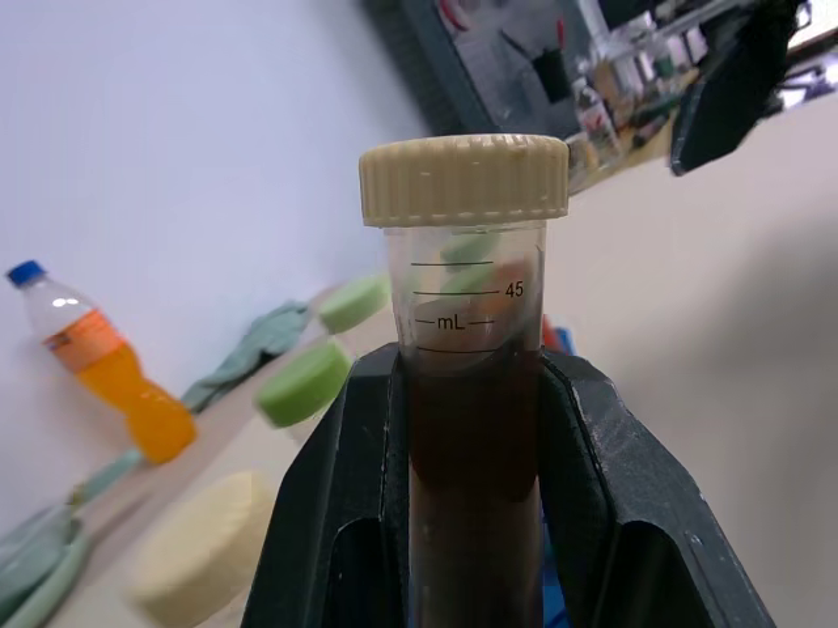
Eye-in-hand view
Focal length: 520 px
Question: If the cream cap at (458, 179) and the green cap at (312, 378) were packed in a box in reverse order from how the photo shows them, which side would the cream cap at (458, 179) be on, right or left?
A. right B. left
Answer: B.

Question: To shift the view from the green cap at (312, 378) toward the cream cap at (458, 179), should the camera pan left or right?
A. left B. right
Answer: B.

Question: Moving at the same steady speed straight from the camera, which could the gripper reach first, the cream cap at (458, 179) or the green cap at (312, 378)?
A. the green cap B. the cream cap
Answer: B.

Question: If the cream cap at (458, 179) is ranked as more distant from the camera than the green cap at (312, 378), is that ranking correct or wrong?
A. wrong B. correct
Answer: A.

